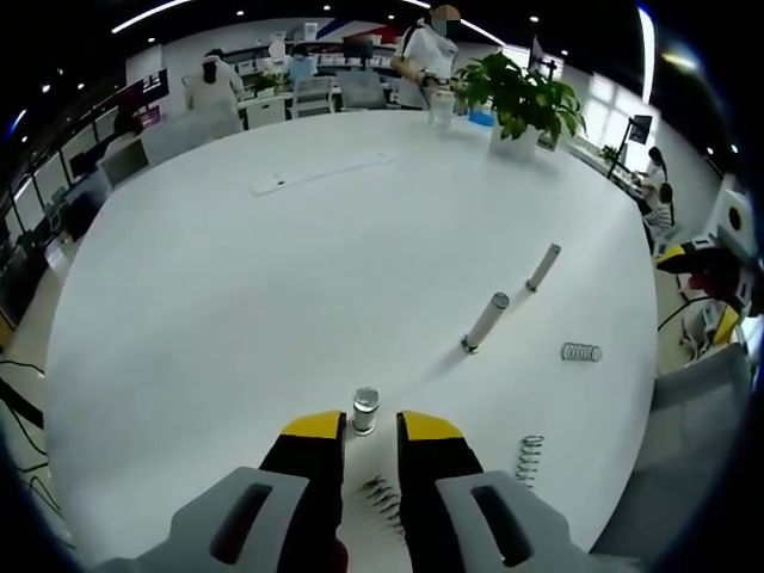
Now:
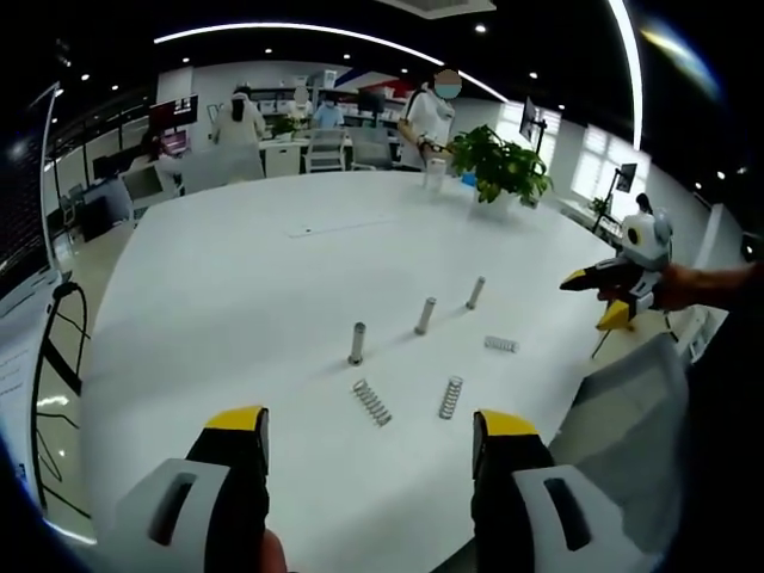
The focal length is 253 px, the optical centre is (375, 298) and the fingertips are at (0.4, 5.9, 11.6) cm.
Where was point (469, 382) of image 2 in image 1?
[549, 431]
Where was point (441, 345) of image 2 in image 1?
[504, 361]
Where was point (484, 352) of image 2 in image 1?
[561, 368]
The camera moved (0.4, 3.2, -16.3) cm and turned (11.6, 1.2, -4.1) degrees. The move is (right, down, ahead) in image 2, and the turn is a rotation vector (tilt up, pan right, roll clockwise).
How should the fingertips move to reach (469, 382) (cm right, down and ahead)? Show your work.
In image 1: (549, 431)
Lens distortion: too large to triangulate
Estimated depth ~ 27.8 cm
Right of the camera ~ 11.4 cm
Down from the camera ~ 10.2 cm
From the fingertips = (right, down, depth) - fingertips = (11.4, 10.2, 27.8) - (0.4, 5.9, 11.6) = (11.0, 4.3, 16.2) cm
Is that point where the fingertips would close? no
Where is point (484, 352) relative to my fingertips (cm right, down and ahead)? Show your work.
In image 1: (561, 368)
Lens distortion: too large to triangulate
Estimated depth ~ 31.9 cm
Right of the camera ~ 15.0 cm
Down from the camera ~ 7.5 cm
From the fingertips = (right, down, depth) - fingertips = (15.0, 7.5, 31.9) - (0.4, 5.9, 11.6) = (14.6, 1.6, 20.3) cm
Is that point where the fingertips would close? no
